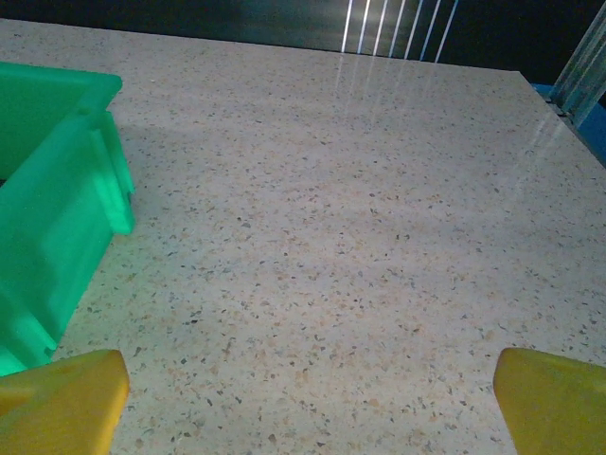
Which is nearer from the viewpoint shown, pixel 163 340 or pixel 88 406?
pixel 88 406

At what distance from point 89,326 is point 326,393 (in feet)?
0.378

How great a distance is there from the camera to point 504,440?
158 mm

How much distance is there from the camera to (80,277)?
0.581ft

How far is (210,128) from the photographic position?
0.969 ft

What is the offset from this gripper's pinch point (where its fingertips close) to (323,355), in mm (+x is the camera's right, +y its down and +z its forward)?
(8, 25, 83)

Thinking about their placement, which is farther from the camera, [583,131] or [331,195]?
[583,131]

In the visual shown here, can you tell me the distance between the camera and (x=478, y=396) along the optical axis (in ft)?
0.559

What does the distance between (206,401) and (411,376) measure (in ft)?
0.306

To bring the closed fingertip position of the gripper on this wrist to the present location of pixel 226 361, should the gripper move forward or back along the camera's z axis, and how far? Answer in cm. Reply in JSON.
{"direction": "forward", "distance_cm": 7.7}

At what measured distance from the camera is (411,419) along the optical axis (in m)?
0.160

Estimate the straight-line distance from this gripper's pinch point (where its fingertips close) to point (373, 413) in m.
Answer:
0.086

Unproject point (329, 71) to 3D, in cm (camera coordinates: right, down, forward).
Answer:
(2.7, -16.8, 38.9)

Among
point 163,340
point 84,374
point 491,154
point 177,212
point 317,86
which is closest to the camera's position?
point 84,374

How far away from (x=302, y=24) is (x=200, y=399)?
399mm

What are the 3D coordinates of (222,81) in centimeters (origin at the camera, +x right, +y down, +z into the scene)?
(-7.8, -14.3, 35.2)

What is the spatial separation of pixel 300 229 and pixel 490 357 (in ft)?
0.408

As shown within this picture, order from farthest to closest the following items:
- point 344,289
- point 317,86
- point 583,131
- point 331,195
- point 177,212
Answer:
point 583,131, point 317,86, point 331,195, point 177,212, point 344,289

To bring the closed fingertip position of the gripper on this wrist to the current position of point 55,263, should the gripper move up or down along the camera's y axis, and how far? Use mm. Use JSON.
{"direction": "up", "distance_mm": 21}

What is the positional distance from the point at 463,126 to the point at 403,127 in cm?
6.0

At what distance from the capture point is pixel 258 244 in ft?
0.720

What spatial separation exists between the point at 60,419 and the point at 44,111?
0.572ft

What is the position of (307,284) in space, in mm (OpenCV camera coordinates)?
(2, 29, 203)

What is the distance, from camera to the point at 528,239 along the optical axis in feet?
0.807

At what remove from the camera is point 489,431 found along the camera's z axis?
0.160m

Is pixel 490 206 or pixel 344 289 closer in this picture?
pixel 344 289

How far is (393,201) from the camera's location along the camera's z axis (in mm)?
258
